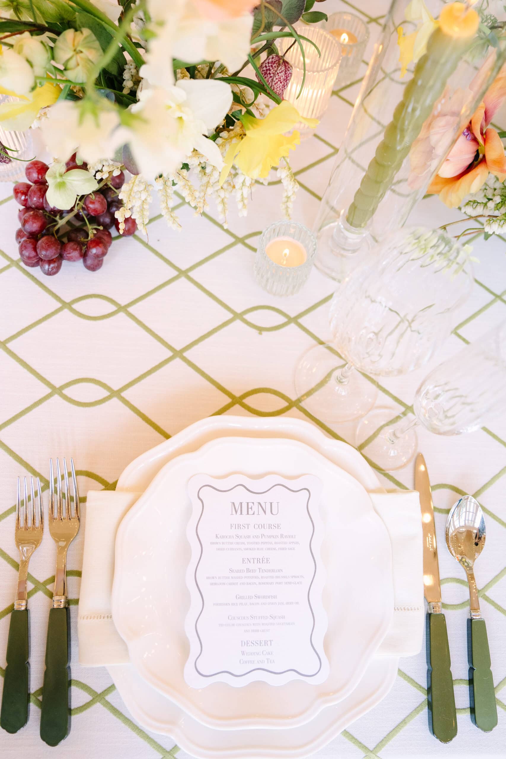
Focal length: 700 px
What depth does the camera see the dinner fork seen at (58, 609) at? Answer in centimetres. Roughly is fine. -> It's roughly 55 cm from the lens.
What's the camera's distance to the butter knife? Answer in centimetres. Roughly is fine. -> Close to 59 cm.
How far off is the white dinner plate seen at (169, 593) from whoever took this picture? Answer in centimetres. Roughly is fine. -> Its depth is about 55 cm.
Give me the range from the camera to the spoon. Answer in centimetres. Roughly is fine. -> Maybe 60 cm.
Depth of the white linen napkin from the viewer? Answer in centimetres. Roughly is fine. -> Close to 55 cm.
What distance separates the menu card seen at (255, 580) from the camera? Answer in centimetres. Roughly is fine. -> 55 cm or so.
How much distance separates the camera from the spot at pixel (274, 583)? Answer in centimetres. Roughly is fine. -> Looks like 55 cm.
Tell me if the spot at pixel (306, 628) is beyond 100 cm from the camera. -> No
